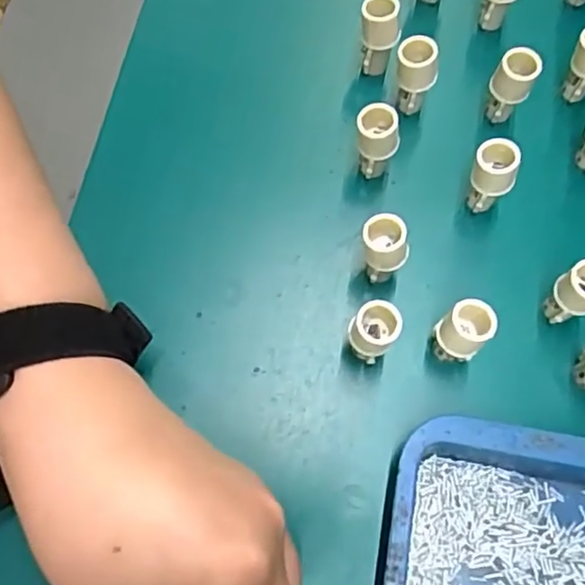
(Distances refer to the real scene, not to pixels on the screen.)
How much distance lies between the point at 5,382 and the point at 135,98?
4.135 ft

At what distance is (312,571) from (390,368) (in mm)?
96

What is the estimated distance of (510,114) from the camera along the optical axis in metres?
0.320

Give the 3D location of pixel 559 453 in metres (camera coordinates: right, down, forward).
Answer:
(0.110, 0.066, 0.249)

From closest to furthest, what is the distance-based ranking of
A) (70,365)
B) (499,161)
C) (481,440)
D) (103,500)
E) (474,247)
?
1. (103,500)
2. (70,365)
3. (481,440)
4. (499,161)
5. (474,247)

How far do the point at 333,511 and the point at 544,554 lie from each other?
0.090m

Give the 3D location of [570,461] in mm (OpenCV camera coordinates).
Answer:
(114, 69, 248)

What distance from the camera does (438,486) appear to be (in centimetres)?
25.7

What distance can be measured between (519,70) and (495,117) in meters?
0.028

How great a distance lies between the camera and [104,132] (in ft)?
4.702

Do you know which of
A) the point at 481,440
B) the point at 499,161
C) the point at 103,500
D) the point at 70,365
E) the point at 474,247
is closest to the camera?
the point at 103,500

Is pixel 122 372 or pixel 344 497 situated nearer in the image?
pixel 122 372

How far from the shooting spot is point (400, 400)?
0.283 meters

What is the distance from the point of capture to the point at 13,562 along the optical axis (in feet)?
0.836

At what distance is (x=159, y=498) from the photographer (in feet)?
0.639

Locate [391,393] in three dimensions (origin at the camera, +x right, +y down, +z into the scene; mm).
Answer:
(47, 48, 284)

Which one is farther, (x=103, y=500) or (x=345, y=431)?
(x=345, y=431)

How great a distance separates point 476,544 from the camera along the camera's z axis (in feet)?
0.833

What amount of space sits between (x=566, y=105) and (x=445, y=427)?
0.647ft

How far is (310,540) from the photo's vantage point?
0.261m

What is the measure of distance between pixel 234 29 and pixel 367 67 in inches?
33.65

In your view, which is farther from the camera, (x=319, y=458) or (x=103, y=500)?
(x=319, y=458)

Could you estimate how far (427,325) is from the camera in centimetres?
29.4
